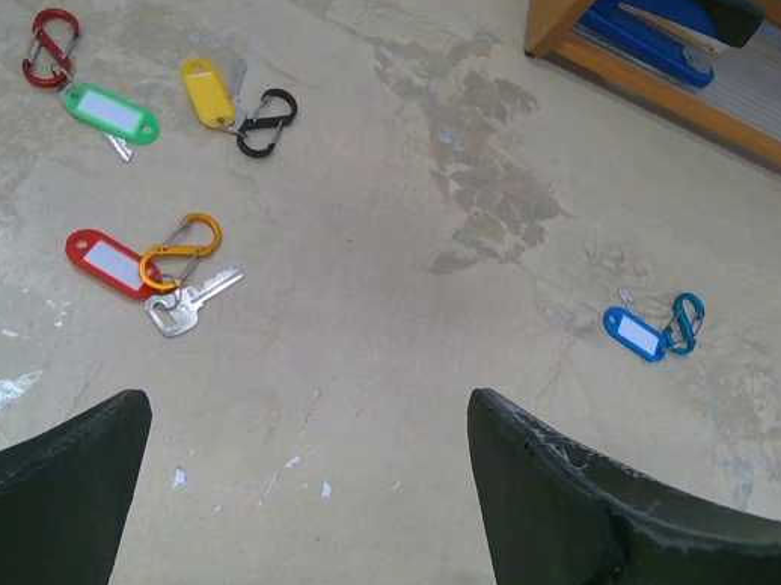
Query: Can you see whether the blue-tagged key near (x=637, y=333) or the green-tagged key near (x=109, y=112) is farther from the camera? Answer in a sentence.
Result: The blue-tagged key sits farther back.
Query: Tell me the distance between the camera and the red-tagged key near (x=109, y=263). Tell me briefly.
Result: Roughly 286 millimeters.
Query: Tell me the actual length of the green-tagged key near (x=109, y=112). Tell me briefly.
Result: Best guess, 51 millimeters.
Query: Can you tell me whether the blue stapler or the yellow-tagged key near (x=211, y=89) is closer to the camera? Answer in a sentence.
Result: I'd say the yellow-tagged key.
